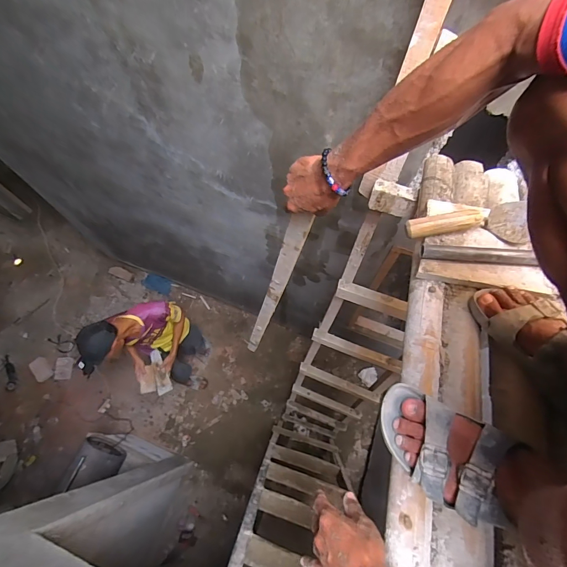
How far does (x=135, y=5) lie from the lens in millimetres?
880

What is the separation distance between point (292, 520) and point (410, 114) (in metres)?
1.623

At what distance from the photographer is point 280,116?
1.001 metres

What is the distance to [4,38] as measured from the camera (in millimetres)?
1213

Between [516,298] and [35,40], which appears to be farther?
[35,40]

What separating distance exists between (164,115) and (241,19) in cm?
55.1

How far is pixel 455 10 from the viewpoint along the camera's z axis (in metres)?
0.614

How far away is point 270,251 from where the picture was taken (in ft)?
6.240

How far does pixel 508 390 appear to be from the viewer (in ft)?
1.679

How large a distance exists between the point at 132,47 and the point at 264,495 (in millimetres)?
1701

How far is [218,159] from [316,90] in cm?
56.6

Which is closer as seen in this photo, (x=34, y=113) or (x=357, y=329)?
(x=34, y=113)

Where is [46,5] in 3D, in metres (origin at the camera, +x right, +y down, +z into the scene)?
(-0.695, -0.816, 1.013)

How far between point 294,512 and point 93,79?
1857 millimetres

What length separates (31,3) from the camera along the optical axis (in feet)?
3.368

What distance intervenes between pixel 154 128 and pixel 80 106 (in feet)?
1.153

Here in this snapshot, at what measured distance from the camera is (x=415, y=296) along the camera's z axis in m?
0.594

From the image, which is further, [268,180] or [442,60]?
[268,180]

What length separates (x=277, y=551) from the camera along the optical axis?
1.082 meters

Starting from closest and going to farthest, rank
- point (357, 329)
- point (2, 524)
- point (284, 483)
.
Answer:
point (2, 524) < point (284, 483) < point (357, 329)

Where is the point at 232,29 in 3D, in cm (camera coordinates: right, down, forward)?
(-12.1, -60.6, 82.3)

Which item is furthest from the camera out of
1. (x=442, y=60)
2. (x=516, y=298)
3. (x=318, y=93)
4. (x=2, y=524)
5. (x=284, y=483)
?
(x=284, y=483)

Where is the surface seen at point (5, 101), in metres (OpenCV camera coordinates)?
(-1.312, -0.858, 1.631)
